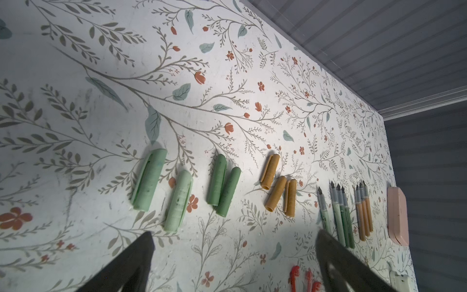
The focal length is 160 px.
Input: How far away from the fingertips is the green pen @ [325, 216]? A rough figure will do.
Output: roughly 11 in
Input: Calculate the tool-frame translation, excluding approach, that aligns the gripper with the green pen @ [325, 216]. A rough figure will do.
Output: right by 7 in and down by 7 in
